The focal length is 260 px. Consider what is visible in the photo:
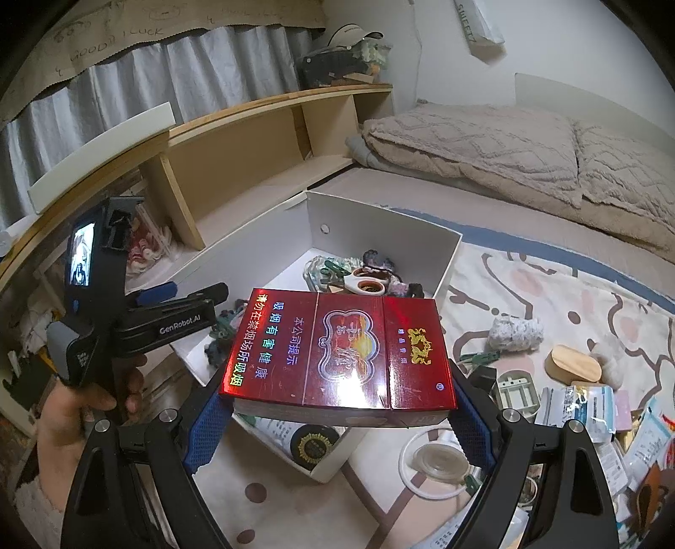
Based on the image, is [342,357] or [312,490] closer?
[342,357]

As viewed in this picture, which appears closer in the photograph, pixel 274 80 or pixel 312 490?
pixel 312 490

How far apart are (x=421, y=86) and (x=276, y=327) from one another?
47.61 inches

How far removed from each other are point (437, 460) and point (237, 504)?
19.8 cm

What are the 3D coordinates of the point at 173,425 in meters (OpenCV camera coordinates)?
(-0.053, 0.043, 0.063)

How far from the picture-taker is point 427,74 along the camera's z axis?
0.771 metres

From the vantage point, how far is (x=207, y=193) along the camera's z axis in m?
0.712

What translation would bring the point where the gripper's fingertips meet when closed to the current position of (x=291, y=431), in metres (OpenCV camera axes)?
(-0.048, 0.100, 0.097)

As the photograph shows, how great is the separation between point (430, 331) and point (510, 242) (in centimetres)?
43.7

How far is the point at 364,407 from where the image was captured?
0.270 ft

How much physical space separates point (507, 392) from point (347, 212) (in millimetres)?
327

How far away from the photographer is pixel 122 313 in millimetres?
126

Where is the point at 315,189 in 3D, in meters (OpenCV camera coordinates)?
(-0.074, -0.307, 0.745)

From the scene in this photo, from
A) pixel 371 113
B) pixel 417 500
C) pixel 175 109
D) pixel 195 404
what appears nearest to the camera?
pixel 195 404

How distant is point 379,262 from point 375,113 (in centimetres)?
103.2

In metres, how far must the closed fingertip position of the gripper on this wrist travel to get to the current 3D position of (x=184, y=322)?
0.115

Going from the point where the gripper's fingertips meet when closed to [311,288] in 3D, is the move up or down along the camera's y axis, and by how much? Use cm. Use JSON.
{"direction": "up", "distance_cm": 4.1}

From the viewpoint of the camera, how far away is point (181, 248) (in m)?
0.559

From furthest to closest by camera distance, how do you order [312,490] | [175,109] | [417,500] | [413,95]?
[413,95] → [175,109] → [312,490] → [417,500]

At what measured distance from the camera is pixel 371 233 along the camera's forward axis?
383 mm

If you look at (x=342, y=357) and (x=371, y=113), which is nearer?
(x=342, y=357)

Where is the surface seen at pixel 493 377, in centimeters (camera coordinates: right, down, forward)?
(16.5, 9.3, 23.5)

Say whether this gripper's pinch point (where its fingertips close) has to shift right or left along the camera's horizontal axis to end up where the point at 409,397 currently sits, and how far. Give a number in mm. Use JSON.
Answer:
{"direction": "right", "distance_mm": 24}

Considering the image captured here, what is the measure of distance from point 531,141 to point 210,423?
89.8 centimetres

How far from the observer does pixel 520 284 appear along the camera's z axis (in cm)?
34.3

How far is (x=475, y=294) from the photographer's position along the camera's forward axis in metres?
0.356

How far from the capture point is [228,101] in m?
0.655
